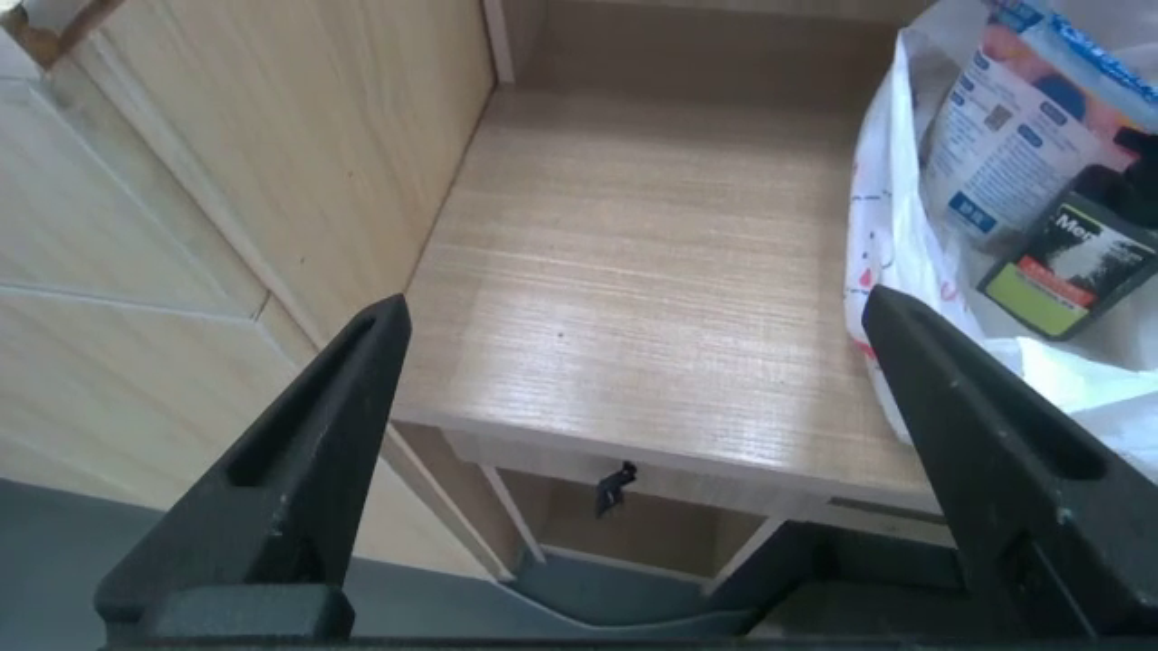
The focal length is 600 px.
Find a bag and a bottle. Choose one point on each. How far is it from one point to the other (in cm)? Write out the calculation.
Bag: pixel (1091, 373), depth: about 21.8 cm
Bottle: pixel (1082, 261), depth: about 31.7 cm
Difference across the image: about 9.8 cm
Depth difference = 31.7 - 21.8 = 9.9 cm
Distance = sqrt(difference across the image^2 + depth difference^2) = sqrt(9.8^2 + 9.9^2) = 13.9 cm
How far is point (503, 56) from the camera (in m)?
0.486
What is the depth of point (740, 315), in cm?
37.9
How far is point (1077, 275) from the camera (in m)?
0.323
